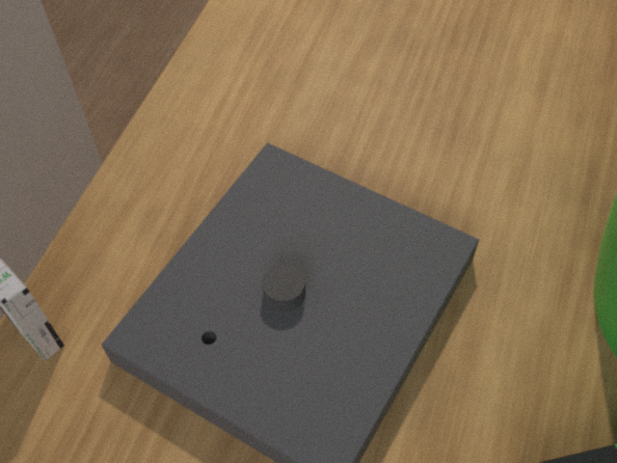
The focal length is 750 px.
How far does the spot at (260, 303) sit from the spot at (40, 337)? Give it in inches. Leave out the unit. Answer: 4.8
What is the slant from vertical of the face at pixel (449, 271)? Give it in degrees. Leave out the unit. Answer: 90
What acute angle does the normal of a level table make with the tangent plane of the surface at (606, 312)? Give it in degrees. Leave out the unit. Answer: 10
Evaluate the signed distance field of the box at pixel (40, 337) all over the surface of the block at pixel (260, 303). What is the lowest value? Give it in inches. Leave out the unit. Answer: 1.2
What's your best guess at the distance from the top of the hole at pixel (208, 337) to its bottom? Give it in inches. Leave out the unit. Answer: 0.3
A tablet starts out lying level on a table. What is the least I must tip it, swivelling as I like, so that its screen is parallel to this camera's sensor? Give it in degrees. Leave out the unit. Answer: 34
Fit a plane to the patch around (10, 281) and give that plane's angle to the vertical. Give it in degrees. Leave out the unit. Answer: 89
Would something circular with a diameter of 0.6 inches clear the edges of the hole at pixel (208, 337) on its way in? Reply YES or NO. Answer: NO
